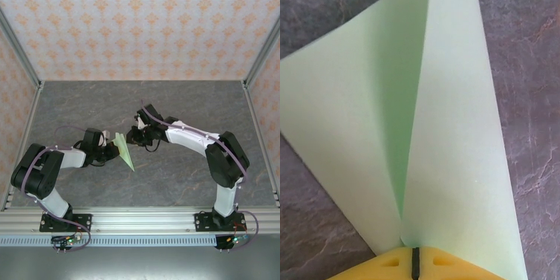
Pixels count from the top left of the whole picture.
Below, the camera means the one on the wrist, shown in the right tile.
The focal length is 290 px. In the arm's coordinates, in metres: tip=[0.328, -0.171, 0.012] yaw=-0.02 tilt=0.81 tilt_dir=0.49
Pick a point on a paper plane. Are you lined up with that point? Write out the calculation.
Paper plane: pixel (445, 139)
Going straight down, the gripper lands at: (408, 258)
Gap right in the picture ≈ 0.016 m
Gap up in the picture ≈ 0.038 m
Picture right, in the arm's axes = (cos(yaw), sin(yaw)) = (cos(-0.02), sin(-0.02)) = (1.000, -0.020)
Picture up, in the arm's axes = (-sin(yaw), cos(yaw)) = (0.020, 1.000)
Move = gap right * picture right + gap up * picture up = 0.016 * (1.000, -0.020) + 0.038 * (0.020, 1.000) = (0.017, 0.038) m
New position = tip + move = (0.328, -0.171) + (0.017, 0.038) = (0.345, -0.133) m
Distance to move = sqrt(0.017^2 + 0.038^2) = 0.042 m
Lined up (within 0.02 m)? 0.042 >= 0.02, so no
